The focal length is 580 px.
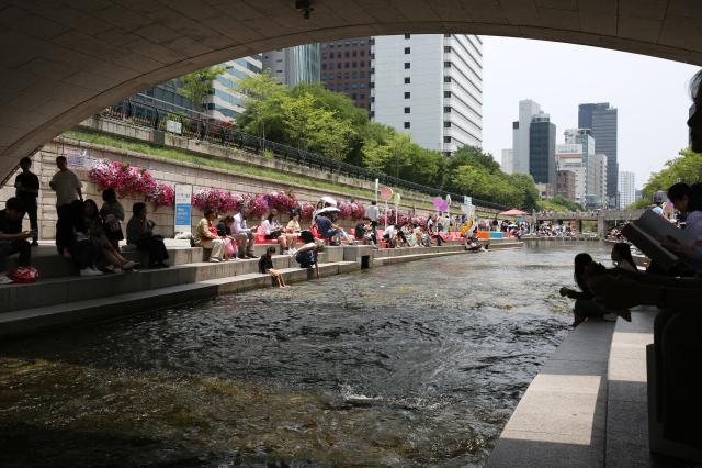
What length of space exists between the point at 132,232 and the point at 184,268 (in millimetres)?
1349

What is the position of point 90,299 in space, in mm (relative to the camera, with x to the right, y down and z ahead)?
(-4327, 1084, 9586)

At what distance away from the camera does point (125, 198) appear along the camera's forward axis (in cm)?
2052

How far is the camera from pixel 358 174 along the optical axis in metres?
53.5

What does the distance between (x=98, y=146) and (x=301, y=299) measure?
12151 millimetres

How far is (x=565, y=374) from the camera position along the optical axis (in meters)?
5.09

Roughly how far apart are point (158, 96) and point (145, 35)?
7352 centimetres

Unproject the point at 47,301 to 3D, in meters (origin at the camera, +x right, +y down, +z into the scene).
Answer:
(-4.59, 1.02, 8.74)

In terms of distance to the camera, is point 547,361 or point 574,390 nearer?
point 574,390

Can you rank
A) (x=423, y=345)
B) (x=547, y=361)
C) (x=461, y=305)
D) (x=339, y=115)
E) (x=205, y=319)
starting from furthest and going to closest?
(x=339, y=115) → (x=461, y=305) → (x=205, y=319) → (x=423, y=345) → (x=547, y=361)

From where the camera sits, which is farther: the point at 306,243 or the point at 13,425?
the point at 306,243

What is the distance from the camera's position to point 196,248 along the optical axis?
13.8 m

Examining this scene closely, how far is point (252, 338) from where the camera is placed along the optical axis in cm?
787

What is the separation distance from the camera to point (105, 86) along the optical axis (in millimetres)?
12852

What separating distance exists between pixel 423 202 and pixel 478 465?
61441 mm

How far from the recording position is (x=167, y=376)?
5.89 m

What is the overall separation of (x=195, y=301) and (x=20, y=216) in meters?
3.44

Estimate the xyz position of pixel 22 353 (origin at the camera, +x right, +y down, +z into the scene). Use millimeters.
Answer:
(-3844, 1393, 6754)

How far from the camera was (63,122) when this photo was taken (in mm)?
14188

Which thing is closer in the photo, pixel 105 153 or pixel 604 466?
pixel 604 466

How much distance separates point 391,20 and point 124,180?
1316 centimetres

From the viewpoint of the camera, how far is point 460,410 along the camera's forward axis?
16.3 ft

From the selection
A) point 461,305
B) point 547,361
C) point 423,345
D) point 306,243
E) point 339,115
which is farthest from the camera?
point 339,115
